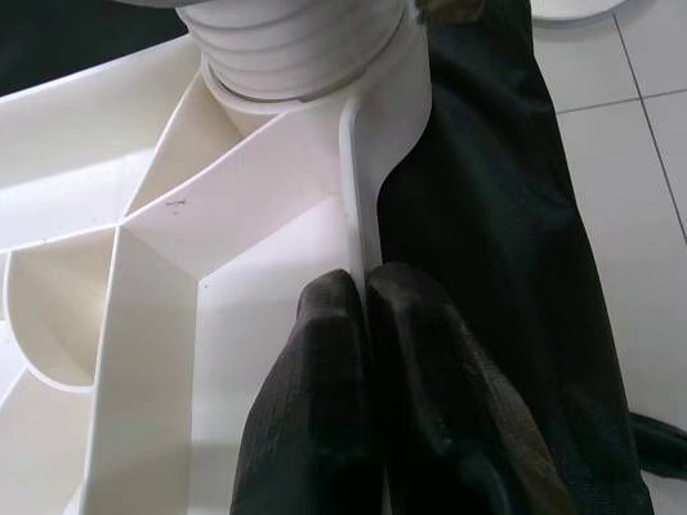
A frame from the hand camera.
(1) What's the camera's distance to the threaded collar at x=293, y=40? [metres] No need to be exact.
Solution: Around 0.09 metres
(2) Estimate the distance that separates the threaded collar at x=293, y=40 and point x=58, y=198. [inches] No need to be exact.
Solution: Around 5 inches
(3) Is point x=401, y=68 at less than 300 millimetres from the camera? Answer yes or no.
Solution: Yes
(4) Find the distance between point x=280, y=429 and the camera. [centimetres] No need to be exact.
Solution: Around 6 centimetres
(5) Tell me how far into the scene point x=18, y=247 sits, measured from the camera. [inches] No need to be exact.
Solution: Around 5 inches
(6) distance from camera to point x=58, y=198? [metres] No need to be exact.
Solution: Around 0.18 metres
